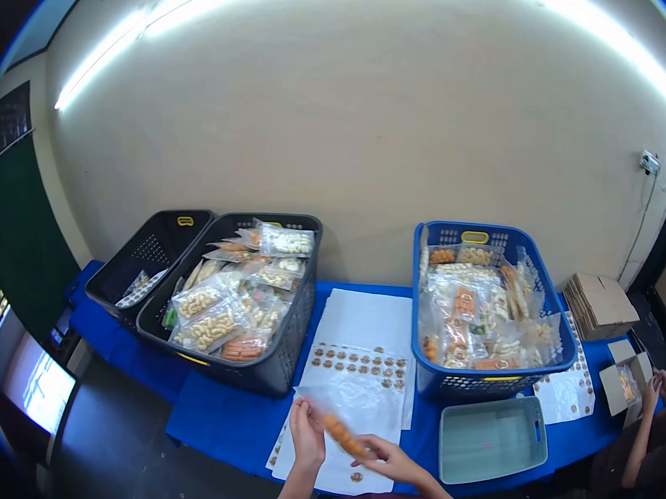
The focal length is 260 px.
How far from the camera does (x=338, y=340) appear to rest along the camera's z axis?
84.7 centimetres

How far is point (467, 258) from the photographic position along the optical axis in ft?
2.689

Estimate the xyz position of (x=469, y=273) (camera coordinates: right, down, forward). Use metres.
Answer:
(0.454, 0.081, 0.765)

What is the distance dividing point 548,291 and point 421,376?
454mm

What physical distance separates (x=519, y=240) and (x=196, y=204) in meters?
1.308

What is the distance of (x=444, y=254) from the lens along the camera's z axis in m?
0.860

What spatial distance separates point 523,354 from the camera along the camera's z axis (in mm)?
516

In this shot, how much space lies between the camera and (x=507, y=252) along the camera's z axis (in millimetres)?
788

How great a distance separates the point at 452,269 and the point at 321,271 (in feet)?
1.676

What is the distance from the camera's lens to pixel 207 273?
69.5 centimetres

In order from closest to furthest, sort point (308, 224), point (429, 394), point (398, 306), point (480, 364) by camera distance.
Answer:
point (480, 364), point (429, 394), point (308, 224), point (398, 306)

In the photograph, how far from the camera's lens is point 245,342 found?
52.9 cm

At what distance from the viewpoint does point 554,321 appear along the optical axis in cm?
47.2

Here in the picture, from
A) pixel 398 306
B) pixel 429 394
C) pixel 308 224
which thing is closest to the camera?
pixel 429 394

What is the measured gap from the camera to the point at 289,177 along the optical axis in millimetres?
858

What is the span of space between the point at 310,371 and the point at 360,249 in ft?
1.576

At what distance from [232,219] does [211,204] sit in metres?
0.159

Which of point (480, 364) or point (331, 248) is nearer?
point (480, 364)

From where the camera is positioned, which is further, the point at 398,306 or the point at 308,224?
the point at 398,306

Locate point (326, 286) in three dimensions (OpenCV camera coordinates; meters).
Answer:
(-0.026, 0.154, 1.053)

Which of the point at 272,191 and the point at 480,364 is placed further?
the point at 272,191

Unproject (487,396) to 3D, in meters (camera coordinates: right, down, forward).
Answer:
(0.425, 0.413, 0.529)

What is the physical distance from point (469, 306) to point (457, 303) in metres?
0.036
